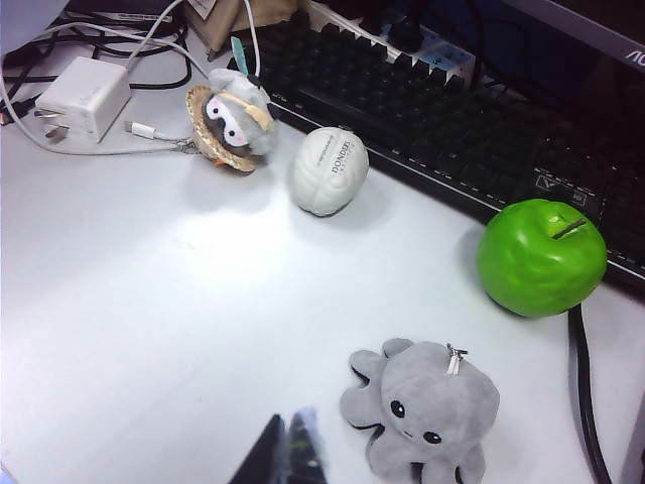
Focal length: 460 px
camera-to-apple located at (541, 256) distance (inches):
11.6
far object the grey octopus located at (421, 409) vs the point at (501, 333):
point at (501, 333)
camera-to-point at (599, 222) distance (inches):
14.5
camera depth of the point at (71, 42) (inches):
17.5
